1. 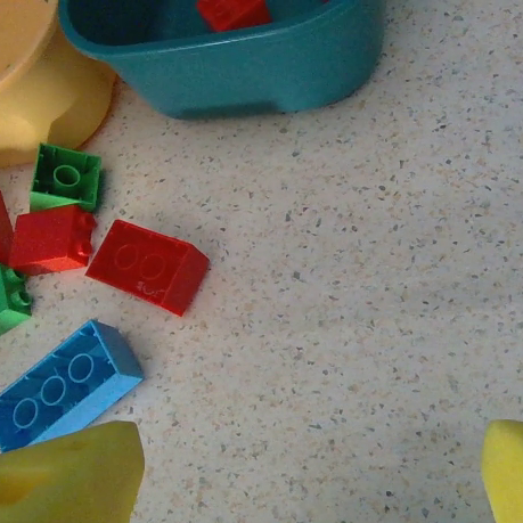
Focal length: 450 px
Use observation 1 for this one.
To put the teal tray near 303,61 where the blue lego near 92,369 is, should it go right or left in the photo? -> left
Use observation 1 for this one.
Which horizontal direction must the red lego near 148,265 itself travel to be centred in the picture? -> right
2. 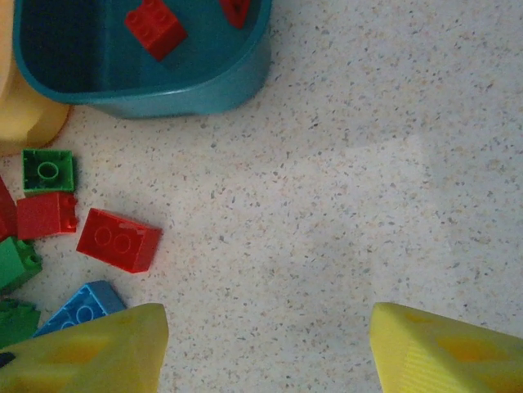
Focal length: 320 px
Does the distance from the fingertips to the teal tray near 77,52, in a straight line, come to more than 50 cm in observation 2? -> no
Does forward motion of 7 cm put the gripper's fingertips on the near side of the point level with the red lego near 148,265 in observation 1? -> yes
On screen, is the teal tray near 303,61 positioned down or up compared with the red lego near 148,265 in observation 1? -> up
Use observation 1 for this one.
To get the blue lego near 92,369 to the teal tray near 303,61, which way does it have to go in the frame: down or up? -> up
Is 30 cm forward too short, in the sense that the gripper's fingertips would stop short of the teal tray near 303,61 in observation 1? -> no
